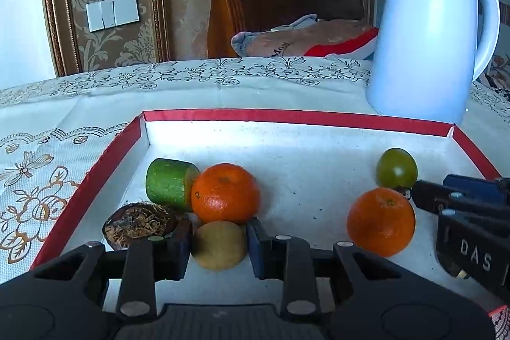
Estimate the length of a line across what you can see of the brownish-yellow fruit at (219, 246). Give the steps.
Actual size ≈ 2.6 cm
Opposite edges: (219, 220), (219, 271)
Apparent size = 271 − 220 = 51 px
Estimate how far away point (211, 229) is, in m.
0.140
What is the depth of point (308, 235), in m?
0.169
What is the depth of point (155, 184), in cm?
18.1
